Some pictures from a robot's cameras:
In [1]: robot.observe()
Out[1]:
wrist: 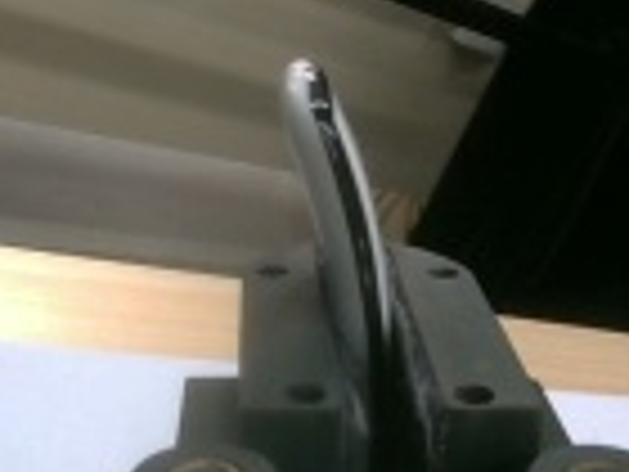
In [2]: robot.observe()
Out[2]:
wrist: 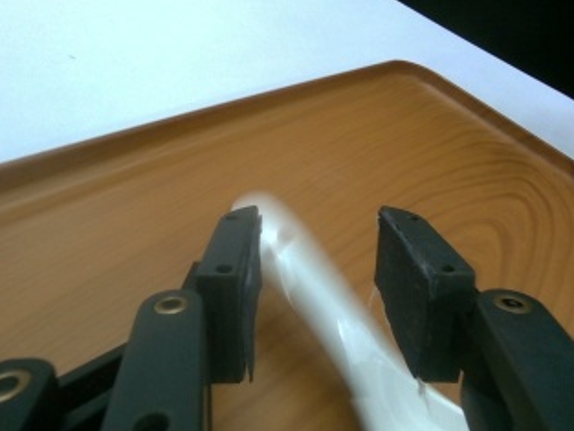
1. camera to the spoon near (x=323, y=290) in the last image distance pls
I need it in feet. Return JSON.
{"result_ft": 0.5}
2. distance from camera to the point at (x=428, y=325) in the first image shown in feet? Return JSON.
{"result_ft": 0.3}
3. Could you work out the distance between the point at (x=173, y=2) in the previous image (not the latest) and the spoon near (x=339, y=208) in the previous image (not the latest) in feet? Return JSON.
{"result_ft": 4.9}
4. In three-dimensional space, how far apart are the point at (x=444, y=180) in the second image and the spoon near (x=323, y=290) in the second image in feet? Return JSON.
{"result_ft": 0.4}
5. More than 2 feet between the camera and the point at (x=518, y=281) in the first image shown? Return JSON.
{"result": true}
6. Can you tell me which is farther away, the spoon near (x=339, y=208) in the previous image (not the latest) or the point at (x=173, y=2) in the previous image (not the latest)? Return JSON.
{"result": "point at (x=173, y=2) in the previous image (not the latest)"}
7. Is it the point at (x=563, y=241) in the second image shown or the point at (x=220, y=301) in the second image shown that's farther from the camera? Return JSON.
{"result": "point at (x=563, y=241) in the second image shown"}
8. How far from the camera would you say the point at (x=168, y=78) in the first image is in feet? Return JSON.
{"result_ft": 5.3}
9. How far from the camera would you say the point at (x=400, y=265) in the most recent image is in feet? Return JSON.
{"result_ft": 0.3}
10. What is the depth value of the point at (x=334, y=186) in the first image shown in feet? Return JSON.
{"result_ft": 0.3}
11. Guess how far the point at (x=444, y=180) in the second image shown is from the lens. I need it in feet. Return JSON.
{"result_ft": 0.8}
